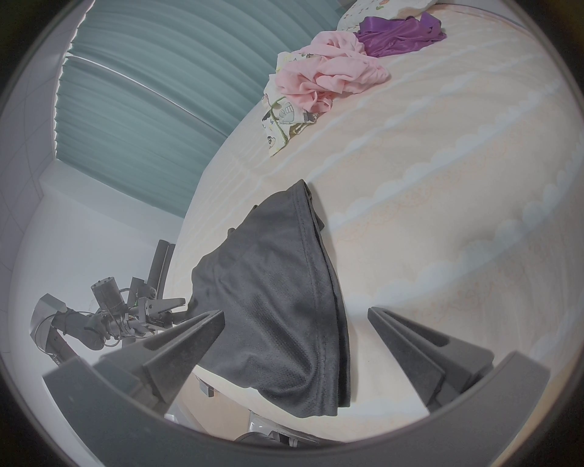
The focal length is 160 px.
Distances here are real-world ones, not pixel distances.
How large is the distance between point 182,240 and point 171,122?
1.371m

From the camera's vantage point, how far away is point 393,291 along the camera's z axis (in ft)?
0.290

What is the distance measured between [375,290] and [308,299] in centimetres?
5.1

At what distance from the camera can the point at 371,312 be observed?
8.6 centimetres

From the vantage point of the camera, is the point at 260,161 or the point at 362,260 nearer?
the point at 362,260

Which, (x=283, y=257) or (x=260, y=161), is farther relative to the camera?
(x=260, y=161)

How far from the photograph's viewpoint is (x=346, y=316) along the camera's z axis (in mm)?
104

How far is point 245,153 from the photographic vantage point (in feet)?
1.471

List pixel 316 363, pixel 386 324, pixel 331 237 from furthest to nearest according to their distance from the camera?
pixel 331 237
pixel 316 363
pixel 386 324

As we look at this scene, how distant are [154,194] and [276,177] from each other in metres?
2.584

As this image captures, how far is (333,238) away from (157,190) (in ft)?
8.603

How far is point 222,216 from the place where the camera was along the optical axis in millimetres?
371

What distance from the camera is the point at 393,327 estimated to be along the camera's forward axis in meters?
0.061

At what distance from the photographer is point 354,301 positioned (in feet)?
0.341

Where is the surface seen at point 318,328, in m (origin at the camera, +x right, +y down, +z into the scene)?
(0.019, 0.068, 0.103)

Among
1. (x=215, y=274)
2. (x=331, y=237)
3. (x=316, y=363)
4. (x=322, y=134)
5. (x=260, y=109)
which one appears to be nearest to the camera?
(x=316, y=363)

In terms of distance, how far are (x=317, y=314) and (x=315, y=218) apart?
0.083 meters

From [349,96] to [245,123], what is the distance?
2.749ft

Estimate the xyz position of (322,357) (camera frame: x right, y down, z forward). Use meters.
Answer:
(0.022, 0.085, 0.091)

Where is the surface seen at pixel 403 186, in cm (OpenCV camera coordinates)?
(8.9, -3.8, 10.6)

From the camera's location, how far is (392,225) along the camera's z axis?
10.4 centimetres

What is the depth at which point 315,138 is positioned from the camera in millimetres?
214

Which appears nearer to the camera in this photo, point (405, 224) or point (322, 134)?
point (405, 224)
